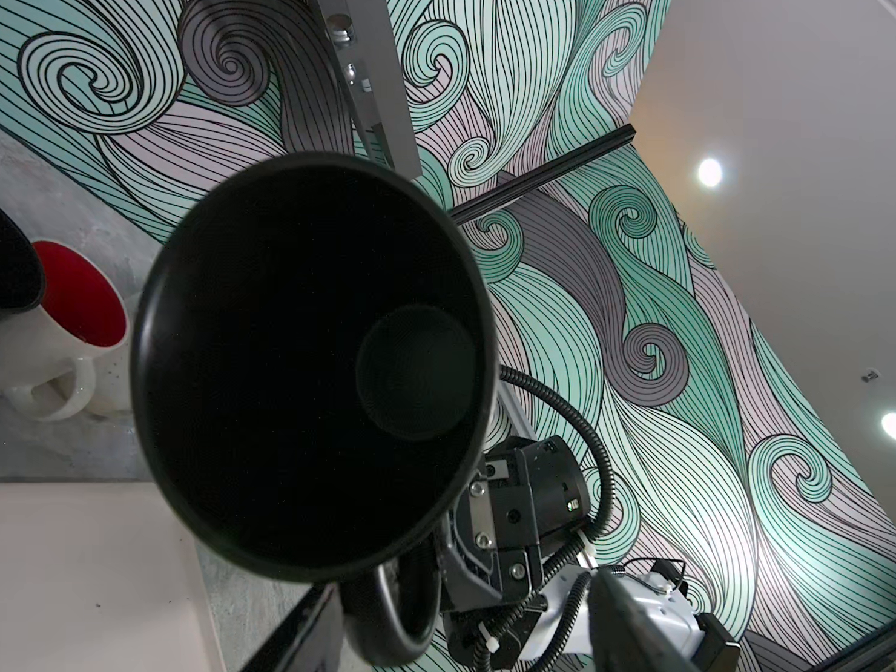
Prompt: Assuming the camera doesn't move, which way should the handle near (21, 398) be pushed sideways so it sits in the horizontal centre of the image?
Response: right

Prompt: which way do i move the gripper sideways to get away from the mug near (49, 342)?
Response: right

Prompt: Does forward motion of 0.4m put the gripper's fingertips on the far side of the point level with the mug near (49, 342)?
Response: yes

